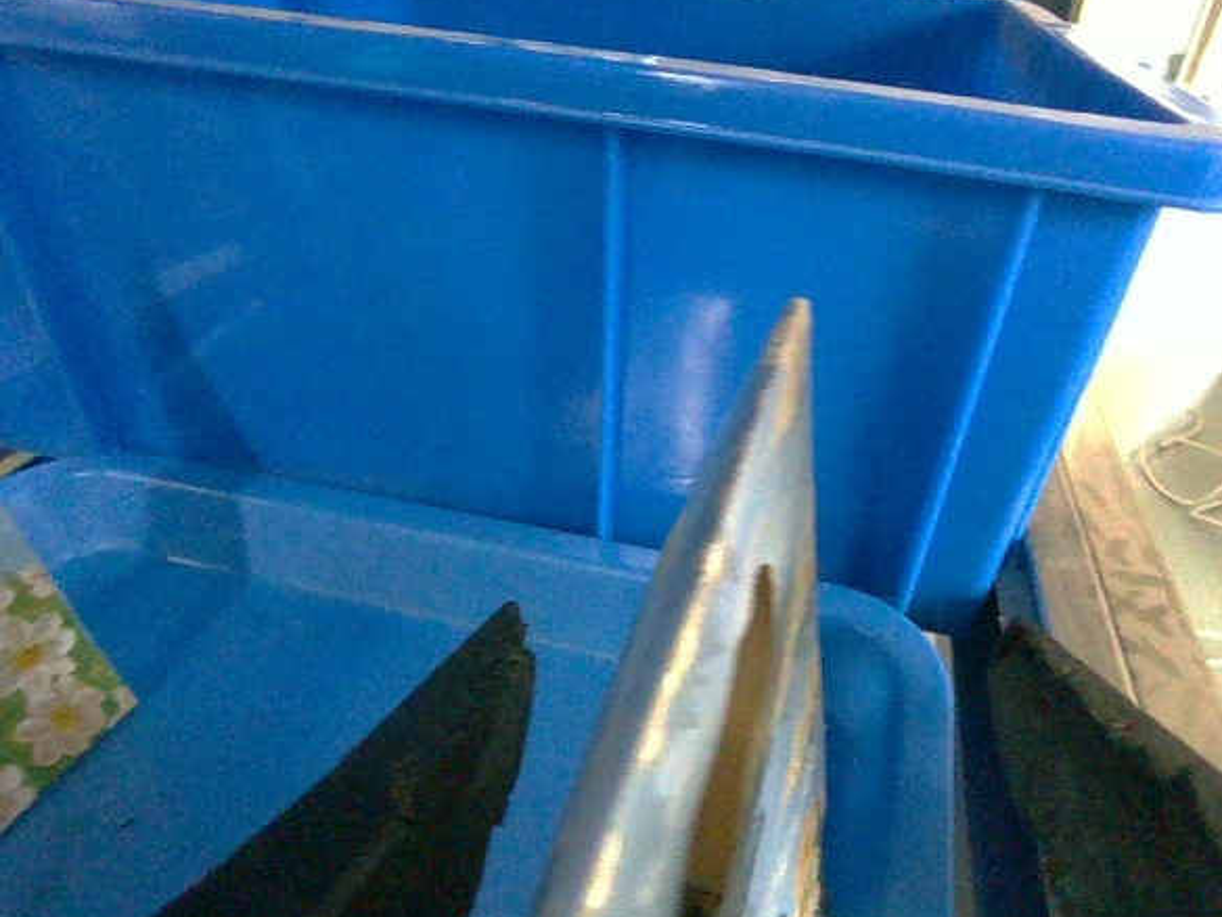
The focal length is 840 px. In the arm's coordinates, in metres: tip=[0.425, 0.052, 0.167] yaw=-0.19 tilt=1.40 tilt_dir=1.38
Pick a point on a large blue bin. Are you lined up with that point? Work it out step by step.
Large blue bin: pixel (593, 181)
Where the gripper would land, going straight down: (760, 626)
Error right in the image ≈ -0.033 m
Error up in the image ≈ 0.136 m
Image right, in the arm's axes = (cos(yaw), sin(yaw)) = (cos(-0.19), sin(-0.19)) = (0.982, -0.189)
Image up, in the arm's axes = (-sin(yaw), cos(yaw)) = (0.189, 0.982)
Move = error right · image right + error up · image up = -0.033 · (0.982, -0.189) + 0.136 · (0.189, 0.982) = (-0.007, 0.140) m
New position = tip + move = (0.425, 0.052) + (-0.007, 0.140) = (0.418, 0.192) m
Length of the move = √((-0.007)² + 0.140²) = 0.140 m
Lined up (within 0.02 m)? 0.140 ≥ 0.02, so no
